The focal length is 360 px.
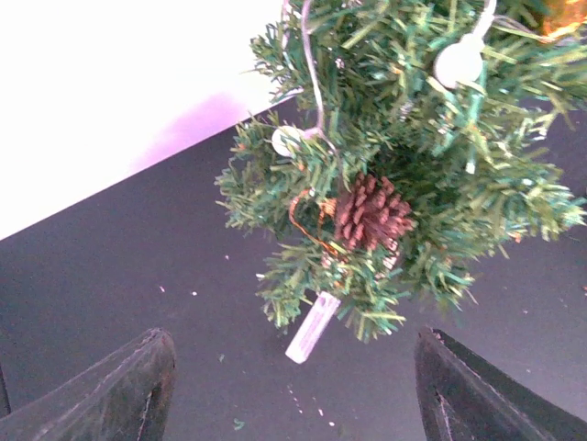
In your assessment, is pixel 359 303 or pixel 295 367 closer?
pixel 359 303

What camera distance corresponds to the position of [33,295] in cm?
43.3

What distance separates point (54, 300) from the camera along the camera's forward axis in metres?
0.43

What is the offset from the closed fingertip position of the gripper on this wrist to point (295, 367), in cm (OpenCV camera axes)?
(0.0, 12.2, 29.0)

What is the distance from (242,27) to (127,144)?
210 mm

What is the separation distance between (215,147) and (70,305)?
0.28 m

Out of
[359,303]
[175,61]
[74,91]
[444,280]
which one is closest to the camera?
[444,280]

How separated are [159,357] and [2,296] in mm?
479

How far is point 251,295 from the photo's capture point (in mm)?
425

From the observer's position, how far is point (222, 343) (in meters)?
0.40

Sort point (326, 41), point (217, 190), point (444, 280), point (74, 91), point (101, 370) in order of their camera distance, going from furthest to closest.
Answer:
point (217, 190)
point (74, 91)
point (444, 280)
point (326, 41)
point (101, 370)

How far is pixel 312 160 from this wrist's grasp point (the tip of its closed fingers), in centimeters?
9.9

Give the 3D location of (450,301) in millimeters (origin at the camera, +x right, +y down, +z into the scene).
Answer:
(85, 43, 195)

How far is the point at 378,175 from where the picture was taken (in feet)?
0.81

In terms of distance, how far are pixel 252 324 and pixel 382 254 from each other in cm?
24.9

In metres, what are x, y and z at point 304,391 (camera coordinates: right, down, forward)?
(0.011, 0.176, 0.375)

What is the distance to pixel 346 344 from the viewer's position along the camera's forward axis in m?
0.40

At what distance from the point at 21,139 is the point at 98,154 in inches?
3.31

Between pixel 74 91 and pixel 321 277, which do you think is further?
pixel 74 91

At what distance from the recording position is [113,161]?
18.86 inches

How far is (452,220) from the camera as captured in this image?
0.18 metres

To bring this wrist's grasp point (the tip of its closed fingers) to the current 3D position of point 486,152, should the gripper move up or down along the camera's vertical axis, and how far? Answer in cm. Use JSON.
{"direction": "up", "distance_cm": 5.9}

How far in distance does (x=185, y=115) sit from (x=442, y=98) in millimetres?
421

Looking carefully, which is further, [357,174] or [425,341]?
[357,174]

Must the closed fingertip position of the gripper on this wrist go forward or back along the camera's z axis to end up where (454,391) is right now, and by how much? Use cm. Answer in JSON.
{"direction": "back", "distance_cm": 2.3}

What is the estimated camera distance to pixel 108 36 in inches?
14.11

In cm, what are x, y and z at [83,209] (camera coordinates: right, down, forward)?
(-28.7, -1.8, 48.6)
